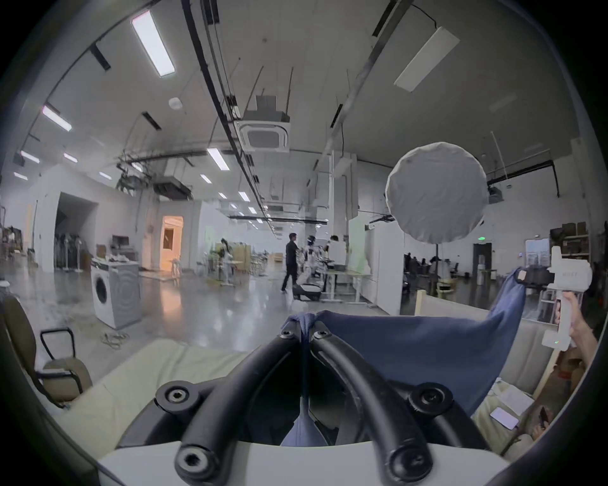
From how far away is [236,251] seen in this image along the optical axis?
22.800ft

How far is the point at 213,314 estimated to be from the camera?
277.1 cm

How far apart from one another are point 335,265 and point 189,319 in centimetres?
336.7

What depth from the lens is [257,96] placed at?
369.1cm

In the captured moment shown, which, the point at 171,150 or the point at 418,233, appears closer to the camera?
the point at 418,233

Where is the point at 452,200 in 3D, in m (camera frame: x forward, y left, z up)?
(0.987, -1.065, 0.314)

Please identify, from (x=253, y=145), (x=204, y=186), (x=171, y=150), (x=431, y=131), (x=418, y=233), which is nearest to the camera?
(x=418, y=233)

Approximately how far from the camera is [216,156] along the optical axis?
3825mm

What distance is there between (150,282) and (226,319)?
3438 mm

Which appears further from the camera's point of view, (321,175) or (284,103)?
(321,175)

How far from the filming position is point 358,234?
4444mm

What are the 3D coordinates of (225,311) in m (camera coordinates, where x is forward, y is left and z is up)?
(3.009, 1.466, -1.265)

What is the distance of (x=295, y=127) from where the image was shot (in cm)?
513.9

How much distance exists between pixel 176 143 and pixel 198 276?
16.941ft

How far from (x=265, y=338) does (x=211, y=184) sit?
7.294m

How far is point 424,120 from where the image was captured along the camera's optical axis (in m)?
3.719

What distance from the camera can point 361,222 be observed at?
4.350m

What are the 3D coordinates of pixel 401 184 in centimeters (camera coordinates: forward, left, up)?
(114.2, -70.6, 42.9)

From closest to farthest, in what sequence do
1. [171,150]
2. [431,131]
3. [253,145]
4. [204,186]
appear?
[253,145] → [431,131] → [171,150] → [204,186]

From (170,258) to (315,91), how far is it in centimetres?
758.7

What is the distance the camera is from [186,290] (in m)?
3.950

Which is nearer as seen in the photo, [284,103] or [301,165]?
[284,103]

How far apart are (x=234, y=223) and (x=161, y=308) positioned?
5269mm
